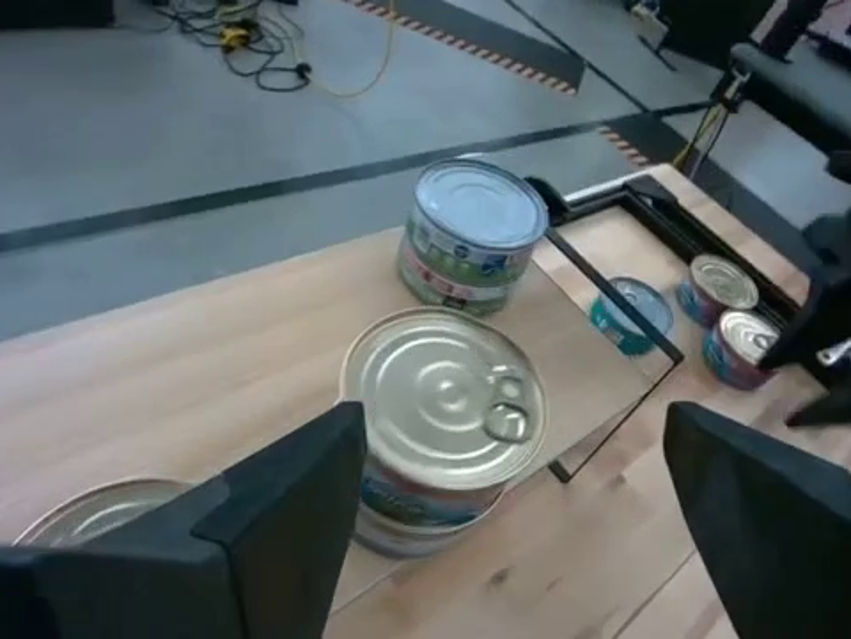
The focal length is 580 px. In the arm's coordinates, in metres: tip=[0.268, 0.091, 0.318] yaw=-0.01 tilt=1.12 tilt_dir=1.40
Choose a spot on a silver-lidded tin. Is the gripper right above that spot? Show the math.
Silver-lidded tin: at (474, 206)
Where the gripper would land: below the picture
Offset right in the picture ≈ 0.030 m
Offset up in the picture ≈ 0.231 m
Picture right, in the arm's axes = (cos(yaw), sin(yaw)) = (cos(-0.01), sin(-0.01)) = (1.000, -0.010)
Picture up, in the arm's axes = (-sin(yaw), cos(yaw)) = (0.010, 1.000)
Move = offset right × picture right + offset up × picture up = 0.030 × (1.000, -0.010) + 0.231 × (0.010, 1.000) = (0.032, 0.231) m
Goal = tip + move = (0.268, 0.091) + (0.032, 0.231) = (0.300, 0.322) m
Distance to move = √(0.032² + 0.231²) = 0.233 m
Lined up (within 0.02 m)? 0.233 ≥ 0.02, so no
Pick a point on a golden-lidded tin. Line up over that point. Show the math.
Golden-lidded tin: at (438, 394)
Where the gripper would land: below the picture
Offset right in the picture ≈ 0.008 m
Offset up in the picture ≈ 0.077 m
Picture right, in the arm's axes = (cos(yaw), sin(yaw)) = (cos(-0.01), sin(-0.01)) = (1.000, -0.010)
Picture up, in the arm's axes = (-sin(yaw), cos(yaw)) = (0.010, 1.000)
Move = offset right × picture right + offset up × picture up = 0.008 × (1.000, -0.010) + 0.077 × (0.010, 1.000) = (0.009, 0.077) m
Goal = tip + move = (0.268, 0.091) + (0.009, 0.077) = (0.277, 0.168) m
Distance to move = √(0.009² + 0.077²) = 0.078 m
Lined up already (within 0.02 m)? 0.078 ≥ 0.02, so no
